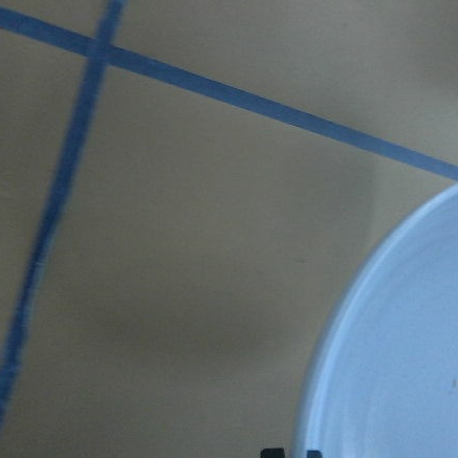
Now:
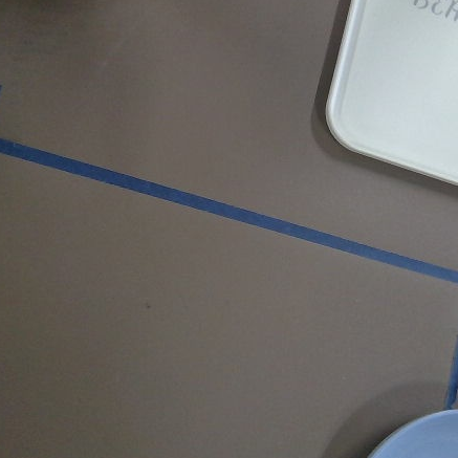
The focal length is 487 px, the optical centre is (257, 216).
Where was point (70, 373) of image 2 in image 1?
[231, 341]
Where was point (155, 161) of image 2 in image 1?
[312, 88]
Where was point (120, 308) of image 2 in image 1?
[279, 264]
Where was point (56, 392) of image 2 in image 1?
[217, 364]
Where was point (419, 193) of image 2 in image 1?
out of view
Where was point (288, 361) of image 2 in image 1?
hidden
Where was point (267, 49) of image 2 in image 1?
out of view
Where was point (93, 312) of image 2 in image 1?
[252, 271]
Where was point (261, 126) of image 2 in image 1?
[417, 47]
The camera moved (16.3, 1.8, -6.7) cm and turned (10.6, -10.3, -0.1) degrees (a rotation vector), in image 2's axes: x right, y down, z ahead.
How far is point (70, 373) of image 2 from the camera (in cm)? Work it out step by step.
Match in image 1: (231, 341)
Lens distortion: small
Without the rotation = (231, 341) rotated by (-10.6, 10.3, 0.1) degrees = (320, 445)
Shift in x = 320 - 70 = 250 px
Pixels from centre = 320 - 257 = 63 px
Depth = (focal length * move right - pixels from centre * move ahead) / shift = (487 * 16.3 - 63 * (-6.7)) / 250 = (7938.1 - (-422.1)) / 250 = 8360.2 / 250 = 33.4 cm
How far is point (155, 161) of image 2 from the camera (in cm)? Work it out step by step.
Match in image 1: (312, 88)
Lens distortion: small
Without the rotation = (312, 88) rotated by (-10.6, 10.3, 0.1) degrees = (401, 178)
Shift in x = 401 - 155 = 246 px
Pixels from centre = 401 - 257 = 144 px
Depth = (focal length * move right - pixels from centre * move ahead) / shift = (487 * 16.3 - 144 * (-6.7)) / 246 = (7938.1 - (-964.8)) / 246 = 8902.9 / 246 = 36.2 cm
